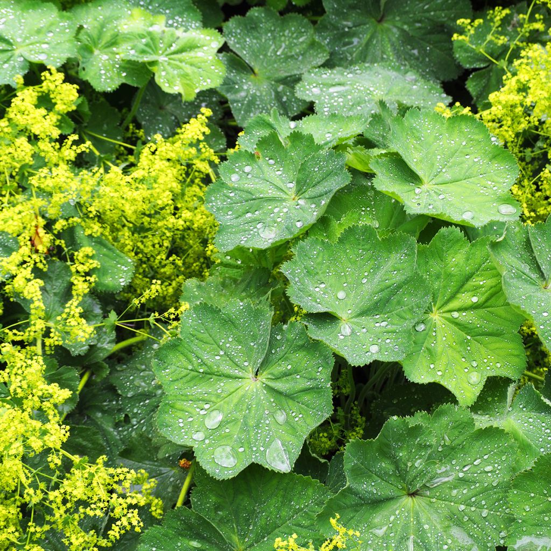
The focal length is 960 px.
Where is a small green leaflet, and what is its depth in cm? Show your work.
Location: (241, 388)
Edges: (157, 354), (322, 419)
Size in pixels = √((322 - 157)² + (419 - 354)²) = 177 px
Physical size ≈ 9.5 cm
Distance from the camera = focal length × physical size / size in pixels = 960 × 9.5 / 177 = 51.5 cm
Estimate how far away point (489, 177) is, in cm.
56.2
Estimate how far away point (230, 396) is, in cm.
51.6
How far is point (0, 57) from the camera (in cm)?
66.1
